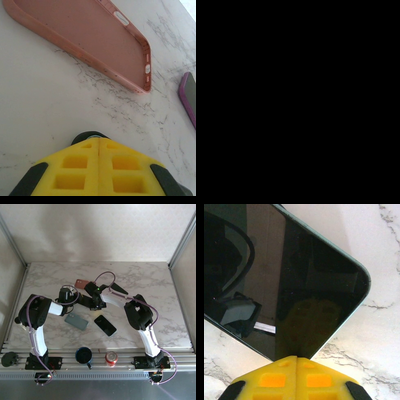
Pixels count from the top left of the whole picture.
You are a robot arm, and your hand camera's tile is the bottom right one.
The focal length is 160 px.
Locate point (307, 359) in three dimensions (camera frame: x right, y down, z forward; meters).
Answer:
(0.003, 0.031, 0.085)

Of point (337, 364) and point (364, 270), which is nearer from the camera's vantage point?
point (364, 270)

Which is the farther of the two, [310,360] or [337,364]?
[337,364]

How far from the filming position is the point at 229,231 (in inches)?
2.90

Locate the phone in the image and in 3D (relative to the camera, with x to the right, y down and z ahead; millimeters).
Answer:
[267, 274], at (-17, -14, 80)

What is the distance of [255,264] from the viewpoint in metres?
0.08

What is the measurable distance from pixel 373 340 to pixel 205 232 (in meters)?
0.11

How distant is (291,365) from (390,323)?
0.205 ft

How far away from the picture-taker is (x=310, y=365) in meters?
0.08

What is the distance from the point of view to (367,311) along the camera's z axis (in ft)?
0.31

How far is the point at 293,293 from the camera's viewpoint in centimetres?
8.3

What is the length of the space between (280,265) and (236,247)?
23mm

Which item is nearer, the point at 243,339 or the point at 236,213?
the point at 236,213

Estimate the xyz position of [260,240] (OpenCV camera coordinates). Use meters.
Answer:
(-0.019, -0.029, 0.074)

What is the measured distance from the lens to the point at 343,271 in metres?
0.08

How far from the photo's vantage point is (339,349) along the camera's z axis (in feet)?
0.34

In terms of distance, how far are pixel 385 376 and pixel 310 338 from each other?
5.9cm

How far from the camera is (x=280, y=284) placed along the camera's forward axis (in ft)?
0.27
